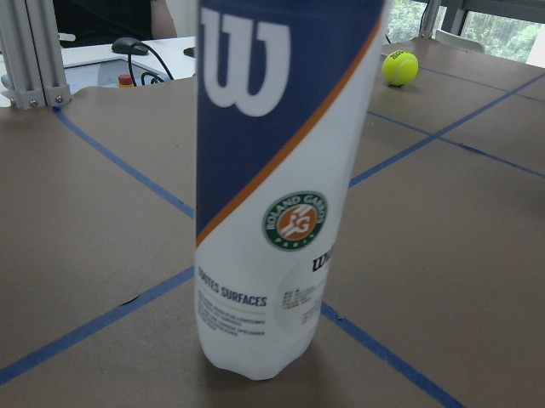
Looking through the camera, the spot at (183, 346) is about 24.7 centimeters away.
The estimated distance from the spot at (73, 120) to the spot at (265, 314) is 42.8 centimeters.
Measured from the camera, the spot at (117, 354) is 23.8 centimeters away.
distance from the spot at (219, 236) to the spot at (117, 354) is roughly 11.9 centimeters
